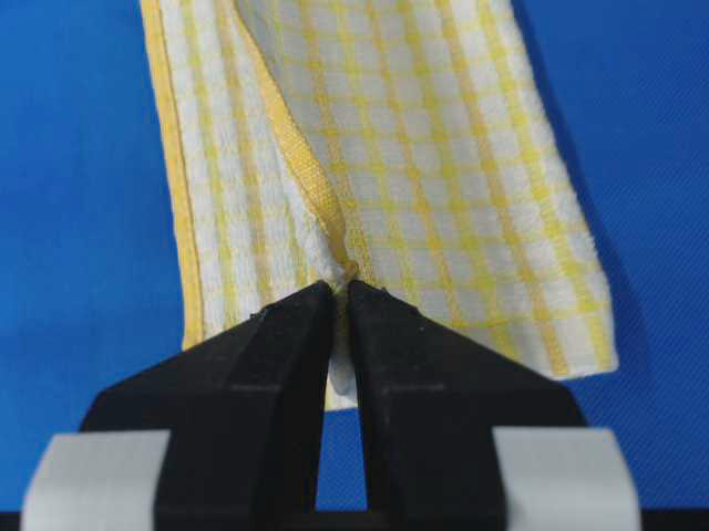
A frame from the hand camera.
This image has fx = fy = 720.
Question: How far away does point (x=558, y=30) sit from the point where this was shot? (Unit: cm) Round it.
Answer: 25 cm

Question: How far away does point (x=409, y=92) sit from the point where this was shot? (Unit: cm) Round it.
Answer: 25 cm

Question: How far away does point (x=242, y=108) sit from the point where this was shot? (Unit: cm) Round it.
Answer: 25 cm

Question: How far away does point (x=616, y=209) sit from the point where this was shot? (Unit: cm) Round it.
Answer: 23 cm

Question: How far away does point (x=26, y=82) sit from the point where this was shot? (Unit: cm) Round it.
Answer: 29 cm

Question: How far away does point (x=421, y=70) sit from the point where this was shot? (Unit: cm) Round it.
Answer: 25 cm

